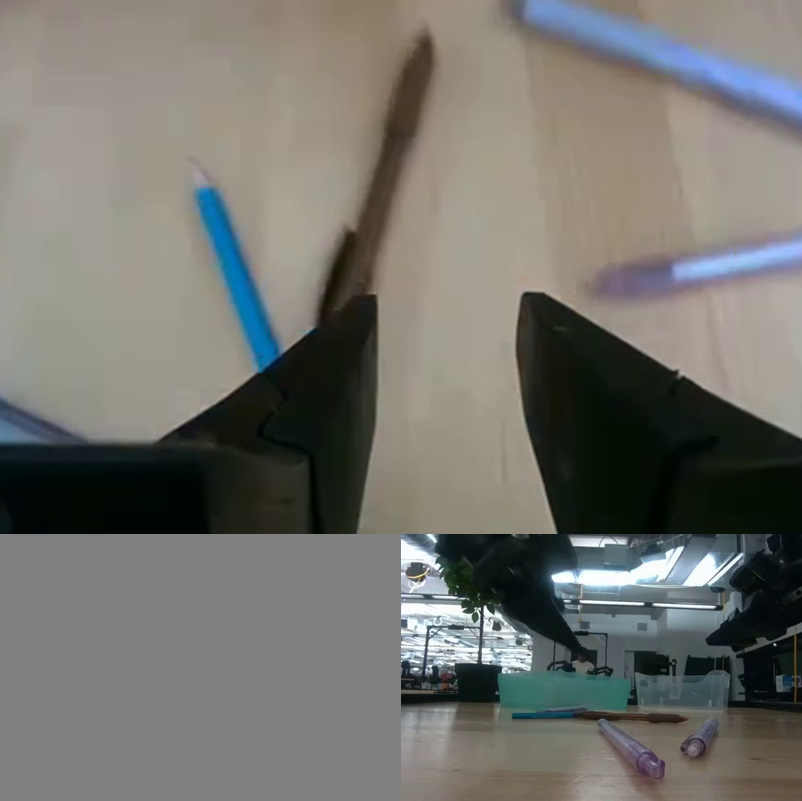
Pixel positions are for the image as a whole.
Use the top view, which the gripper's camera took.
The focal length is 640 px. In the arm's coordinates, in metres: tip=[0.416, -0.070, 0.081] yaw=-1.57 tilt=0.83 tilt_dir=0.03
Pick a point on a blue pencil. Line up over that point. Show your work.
Blue pencil: at (232, 268)
Going straight down, the gripper lands at: (441, 417)
Error right in the image ≈ -0.066 m
Error up in the image ≈ 0.047 m
Image right, in the arm's axes = (cos(yaw), sin(yaw)) = (cos(-1.57), sin(-1.57)) = (0.001, -1.000)
Image up, in the arm's axes = (-sin(yaw), cos(yaw)) = (1.000, 0.001)
Move = error right × image right + error up × image up = -0.066 × (0.001, -1.000) + 0.047 × (1.000, 0.001) = (0.047, 0.066) m
Target = tip + move = (0.416, -0.070) + (0.047, 0.066) = (0.463, -0.004) m
Length of the move = √(0.047² + 0.066²) = 0.081 m
Lined up to begin with (within 0.02 m)? 0.081 ≥ 0.02, so no
